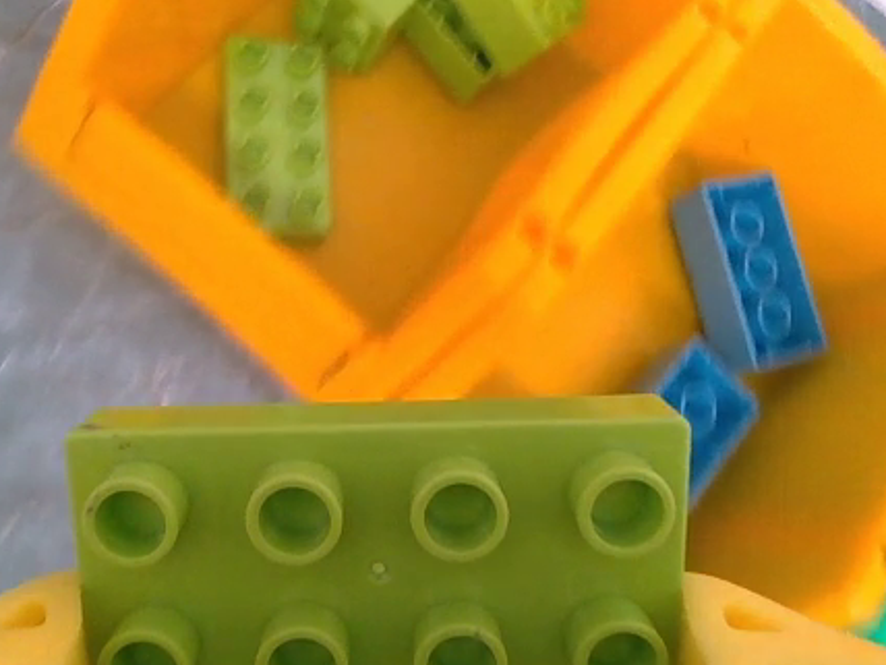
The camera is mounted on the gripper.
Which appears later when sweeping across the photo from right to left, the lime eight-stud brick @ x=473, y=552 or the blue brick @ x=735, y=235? the lime eight-stud brick
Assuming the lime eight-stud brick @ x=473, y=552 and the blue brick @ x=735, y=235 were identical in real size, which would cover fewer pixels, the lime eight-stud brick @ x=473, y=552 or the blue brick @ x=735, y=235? the blue brick
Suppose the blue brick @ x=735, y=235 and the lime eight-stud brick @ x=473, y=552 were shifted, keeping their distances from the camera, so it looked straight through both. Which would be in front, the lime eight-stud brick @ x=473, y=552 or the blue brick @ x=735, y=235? the lime eight-stud brick
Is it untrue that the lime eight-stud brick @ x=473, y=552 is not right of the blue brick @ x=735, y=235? no
